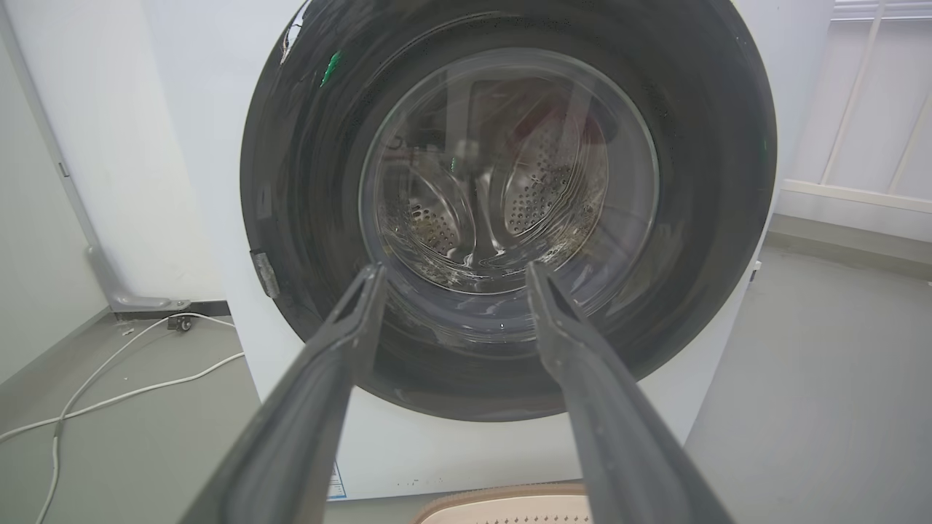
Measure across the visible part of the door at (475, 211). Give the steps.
Physical size: about 48.6 cm
Edge pixels: (242, 211), (767, 211)
Apparent size = 767 - 242 = 525 px
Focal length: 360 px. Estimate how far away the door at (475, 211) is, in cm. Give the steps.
Distance = focal length * physical size / apparent size = 360 * 48.6 / 525 = 33.3 cm
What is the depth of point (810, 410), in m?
0.70
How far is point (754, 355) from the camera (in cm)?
84.7
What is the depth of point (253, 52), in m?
0.29
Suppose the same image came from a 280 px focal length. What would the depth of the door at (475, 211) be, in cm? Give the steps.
Distance = focal length * physical size / apparent size = 280 * 48.6 / 525 = 25.9 cm
